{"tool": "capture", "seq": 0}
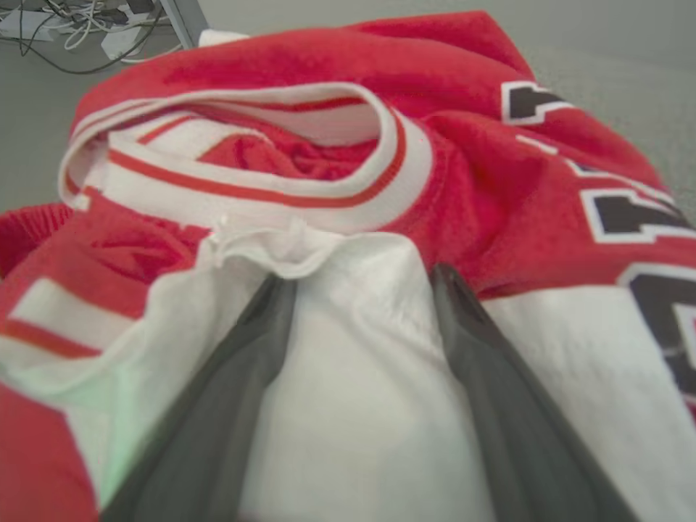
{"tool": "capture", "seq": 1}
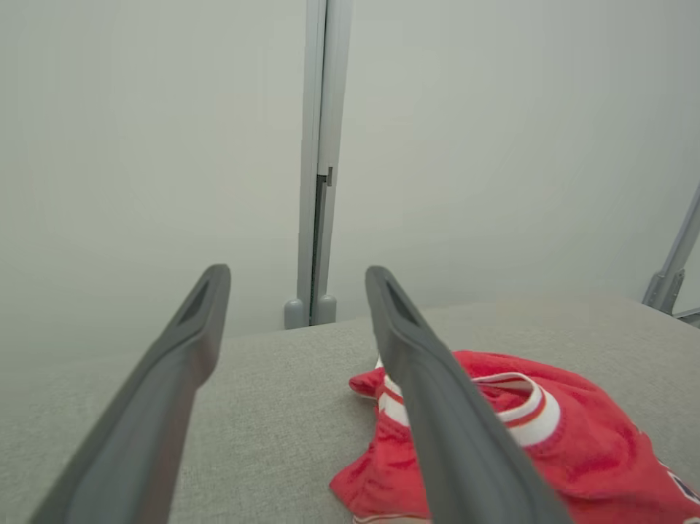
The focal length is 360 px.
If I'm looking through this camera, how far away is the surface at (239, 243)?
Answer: 612 mm.
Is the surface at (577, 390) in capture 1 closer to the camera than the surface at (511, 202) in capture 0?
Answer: No.
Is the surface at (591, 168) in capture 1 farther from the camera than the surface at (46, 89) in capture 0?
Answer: No.
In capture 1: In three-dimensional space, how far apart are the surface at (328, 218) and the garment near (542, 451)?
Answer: 530 mm.
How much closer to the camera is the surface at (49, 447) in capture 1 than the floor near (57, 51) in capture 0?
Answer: 854 mm.
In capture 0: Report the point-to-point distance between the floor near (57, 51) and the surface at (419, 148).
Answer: 1476 mm.
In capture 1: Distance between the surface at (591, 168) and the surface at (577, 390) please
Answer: 771 mm.
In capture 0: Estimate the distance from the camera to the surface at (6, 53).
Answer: 1131 mm.
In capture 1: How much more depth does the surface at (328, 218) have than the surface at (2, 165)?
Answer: 232 mm.
